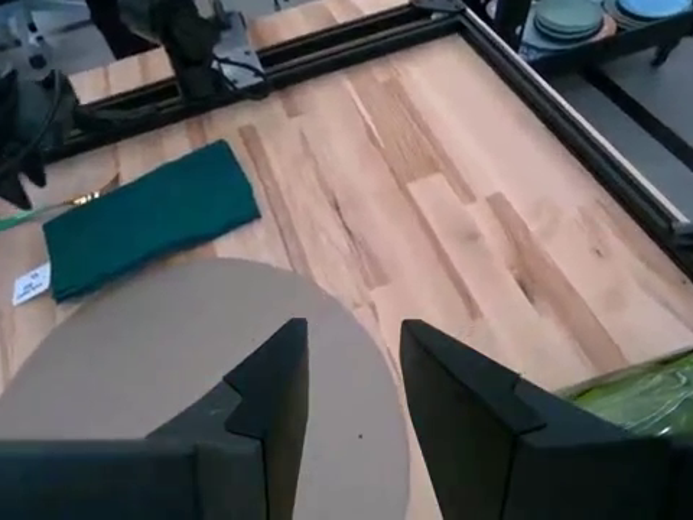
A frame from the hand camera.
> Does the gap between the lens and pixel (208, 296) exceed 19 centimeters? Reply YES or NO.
YES
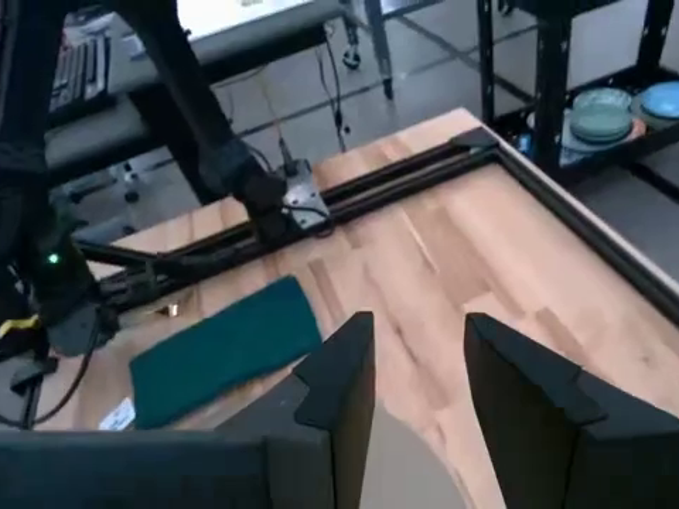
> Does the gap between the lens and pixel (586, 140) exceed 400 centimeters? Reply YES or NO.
NO
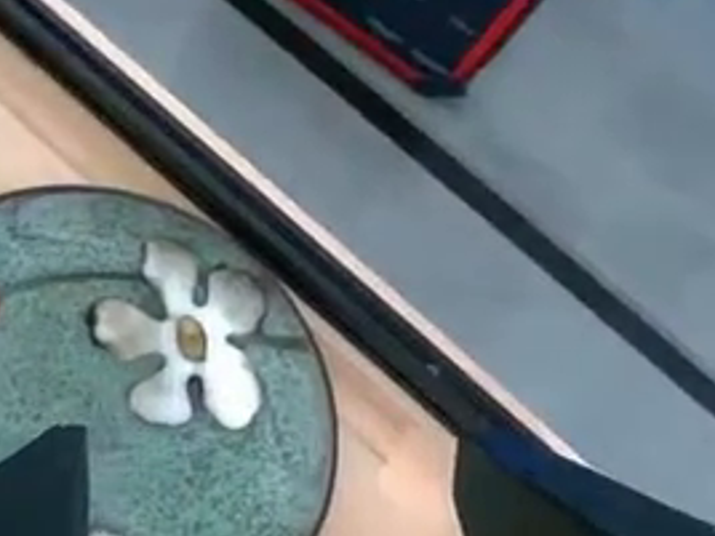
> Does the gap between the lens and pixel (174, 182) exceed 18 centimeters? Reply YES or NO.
YES
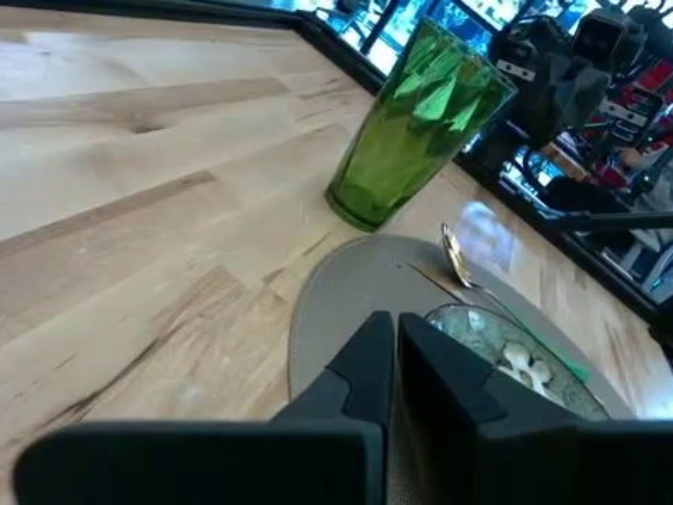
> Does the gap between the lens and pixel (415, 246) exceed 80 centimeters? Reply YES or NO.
NO
